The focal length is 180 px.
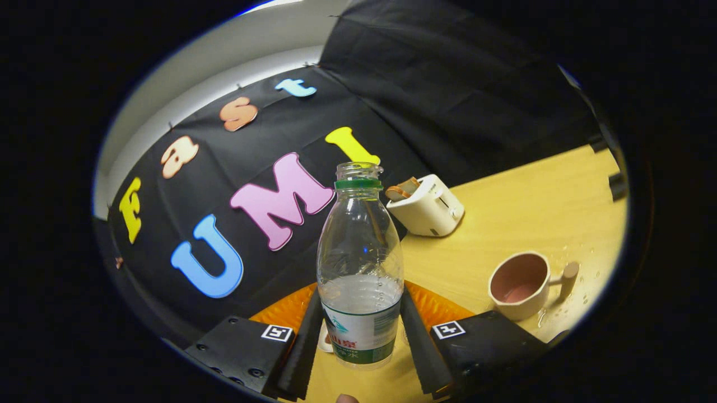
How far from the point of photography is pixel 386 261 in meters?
0.100

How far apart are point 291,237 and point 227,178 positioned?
381 mm

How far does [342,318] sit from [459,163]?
103.3cm

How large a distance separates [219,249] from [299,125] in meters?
0.709

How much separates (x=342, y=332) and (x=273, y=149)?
2.586 ft

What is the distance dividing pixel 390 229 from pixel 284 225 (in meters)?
0.583

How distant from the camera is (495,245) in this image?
322 millimetres

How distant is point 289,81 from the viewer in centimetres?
82.2

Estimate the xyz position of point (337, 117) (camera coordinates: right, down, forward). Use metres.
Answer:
(-0.137, -0.548, 0.848)

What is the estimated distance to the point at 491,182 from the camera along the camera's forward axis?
1.819 feet

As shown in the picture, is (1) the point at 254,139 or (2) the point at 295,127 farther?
(2) the point at 295,127

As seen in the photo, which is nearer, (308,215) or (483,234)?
(483,234)

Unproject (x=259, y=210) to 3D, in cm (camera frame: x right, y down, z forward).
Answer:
(-37.7, 0.6, 58.8)

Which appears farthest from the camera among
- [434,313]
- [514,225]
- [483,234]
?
[483,234]

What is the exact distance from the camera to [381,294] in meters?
0.095

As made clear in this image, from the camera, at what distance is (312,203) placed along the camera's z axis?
0.668 meters

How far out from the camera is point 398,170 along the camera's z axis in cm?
87.6

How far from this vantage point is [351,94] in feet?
3.124

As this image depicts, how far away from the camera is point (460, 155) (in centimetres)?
85.5

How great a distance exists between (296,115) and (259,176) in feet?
1.391

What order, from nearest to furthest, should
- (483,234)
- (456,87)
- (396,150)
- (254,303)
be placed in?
(483,234), (254,303), (456,87), (396,150)

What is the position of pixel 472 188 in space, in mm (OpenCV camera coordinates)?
(436, -94, 640)

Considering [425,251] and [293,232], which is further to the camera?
[293,232]
